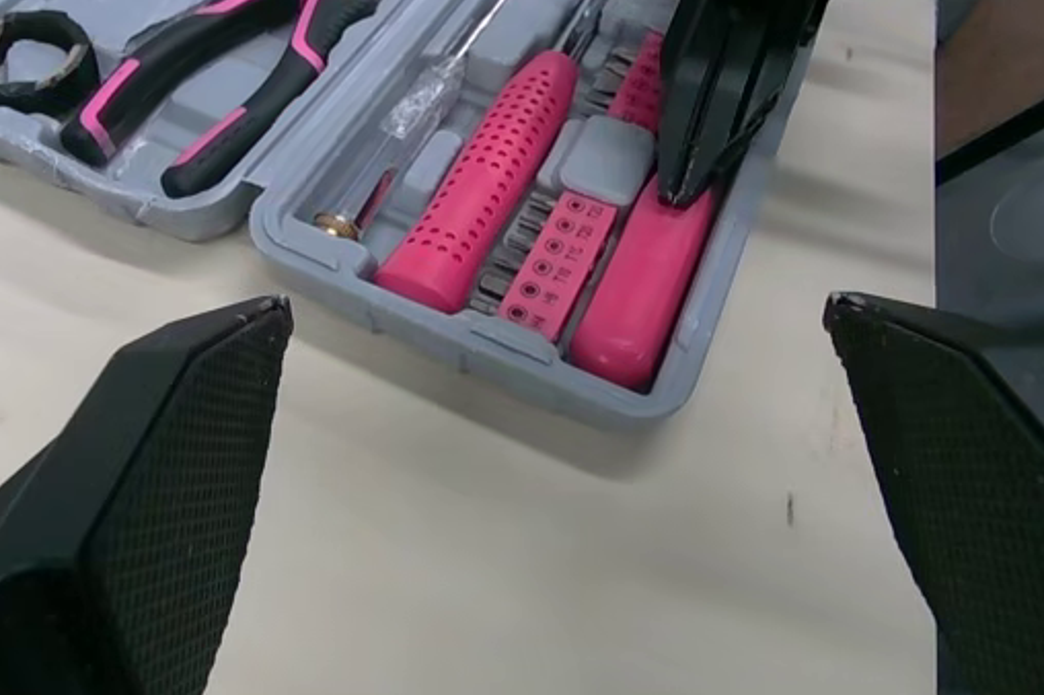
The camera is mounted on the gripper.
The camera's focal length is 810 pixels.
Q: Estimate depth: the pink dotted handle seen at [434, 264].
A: 19.4 cm
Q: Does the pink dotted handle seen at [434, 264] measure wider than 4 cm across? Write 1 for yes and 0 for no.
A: 0
